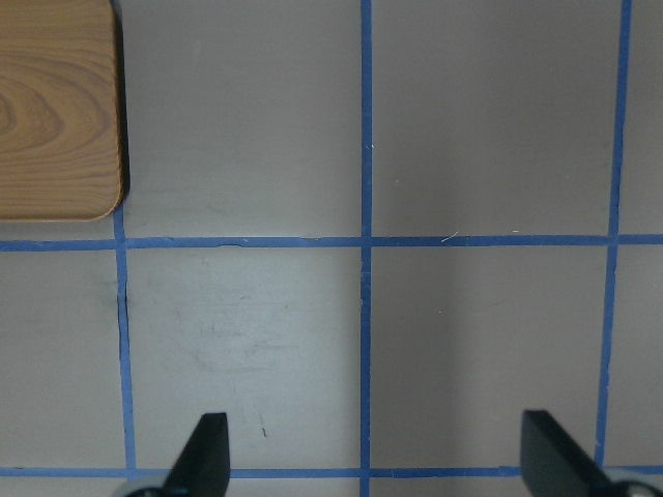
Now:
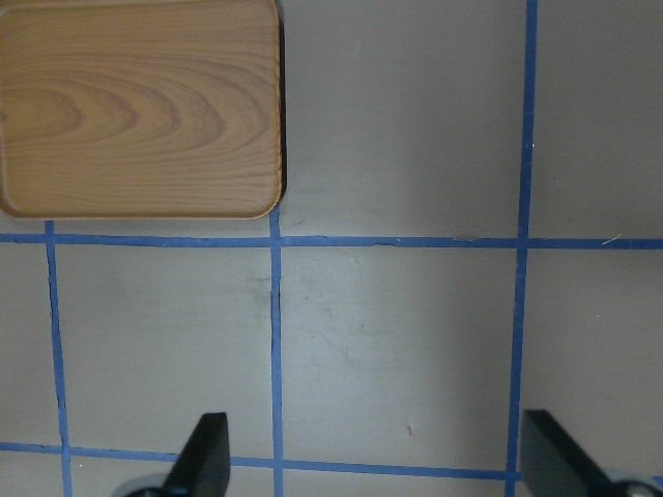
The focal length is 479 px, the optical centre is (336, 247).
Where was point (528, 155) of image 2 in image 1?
[368, 156]
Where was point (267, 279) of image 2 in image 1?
[113, 282]
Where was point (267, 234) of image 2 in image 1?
[112, 236]
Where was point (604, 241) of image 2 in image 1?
[443, 239]
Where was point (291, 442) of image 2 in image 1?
[144, 450]
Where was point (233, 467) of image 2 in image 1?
[84, 479]
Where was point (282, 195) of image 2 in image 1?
[124, 196]
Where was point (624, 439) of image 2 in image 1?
[470, 431]
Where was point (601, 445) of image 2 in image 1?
[449, 438]
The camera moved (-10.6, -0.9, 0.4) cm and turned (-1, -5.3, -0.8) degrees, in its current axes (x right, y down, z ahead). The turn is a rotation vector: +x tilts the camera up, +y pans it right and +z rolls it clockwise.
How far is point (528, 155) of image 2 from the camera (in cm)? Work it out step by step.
In image 1: (368, 156)
Lens distortion: small
Corrected for the turn = (368, 156) rotated by (1, 5.3, 0.8) degrees = (414, 147)
Parallax in x = 414 - 528 = -114 px
Pixels from centre = 414 - 336 = 78 px
Depth = (focal length × move right - pixels from centre × move ahead) / parallax = (479 × (-10.6) - 78 × 0.4) / (-114) = (-5077.4 - 31.2) / (-114) = -5108.6 / (-114) = 44.8 cm
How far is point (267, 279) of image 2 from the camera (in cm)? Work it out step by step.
In image 1: (113, 282)
Lens distortion: small
Corrected for the turn = (113, 282) rotated by (1, 5.3, 0.8) degrees = (165, 270)
Parallax in x = 165 - 267 = -102 px
Pixels from centre = 165 - 336 = -171 px
Depth = (focal length × move right - pixels from centre × move ahead) / parallax = (479 × (-10.6) - (-171) × 0.4) / (-102) = (-5077.4 - (-68.4)) / (-102) = -5009 / (-102) = 49.1 cm
